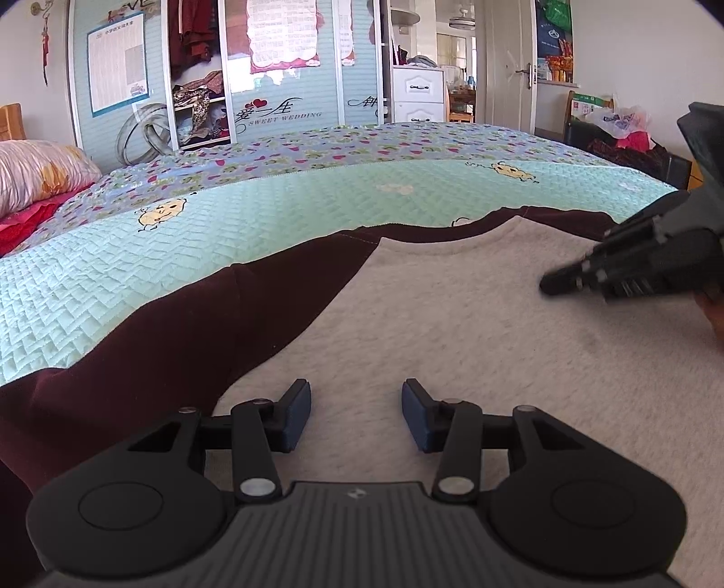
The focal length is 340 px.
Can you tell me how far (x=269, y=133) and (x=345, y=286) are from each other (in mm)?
2001

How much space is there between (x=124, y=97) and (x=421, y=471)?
235.6 cm

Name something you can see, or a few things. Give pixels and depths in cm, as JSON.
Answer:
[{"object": "bed", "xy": [226, 253], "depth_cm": 28.5}]

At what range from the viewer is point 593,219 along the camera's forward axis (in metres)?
0.267

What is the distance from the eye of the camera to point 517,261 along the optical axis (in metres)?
0.228

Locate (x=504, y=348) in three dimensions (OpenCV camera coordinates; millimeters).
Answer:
(78, 21, 165)

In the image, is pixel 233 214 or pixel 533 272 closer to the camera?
pixel 533 272

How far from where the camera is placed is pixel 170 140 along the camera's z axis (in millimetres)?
1671

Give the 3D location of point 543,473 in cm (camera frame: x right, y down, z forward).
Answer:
(3.9, 3.5, 5.6)

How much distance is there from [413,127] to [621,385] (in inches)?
44.75

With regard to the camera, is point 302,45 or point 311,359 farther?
point 302,45

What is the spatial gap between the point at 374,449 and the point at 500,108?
3.083m

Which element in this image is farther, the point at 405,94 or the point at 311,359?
the point at 405,94

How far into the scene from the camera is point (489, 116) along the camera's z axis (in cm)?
255.8

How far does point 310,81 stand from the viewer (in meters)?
1.702

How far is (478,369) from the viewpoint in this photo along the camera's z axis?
0.507 feet

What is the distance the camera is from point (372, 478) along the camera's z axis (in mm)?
112

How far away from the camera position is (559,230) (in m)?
0.258
